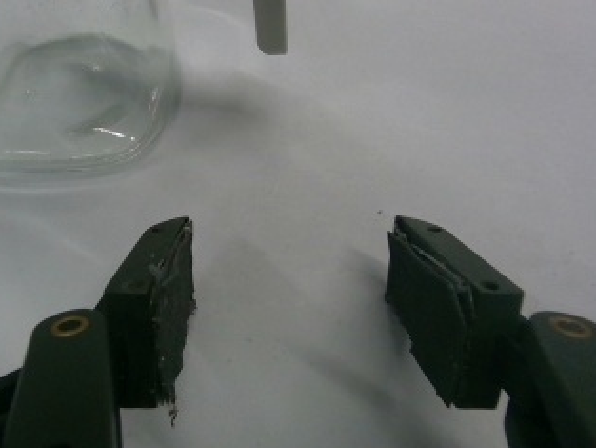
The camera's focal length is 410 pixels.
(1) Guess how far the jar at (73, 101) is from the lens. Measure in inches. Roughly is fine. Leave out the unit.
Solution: 6
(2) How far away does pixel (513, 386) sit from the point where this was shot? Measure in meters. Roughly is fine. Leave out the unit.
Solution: 0.07
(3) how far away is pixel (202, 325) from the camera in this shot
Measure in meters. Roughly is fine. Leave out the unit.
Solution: 0.10
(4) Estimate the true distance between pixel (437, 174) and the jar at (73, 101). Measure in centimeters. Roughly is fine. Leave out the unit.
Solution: 13
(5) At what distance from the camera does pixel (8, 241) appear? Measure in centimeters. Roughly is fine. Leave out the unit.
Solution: 11
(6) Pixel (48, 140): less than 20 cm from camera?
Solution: Yes.
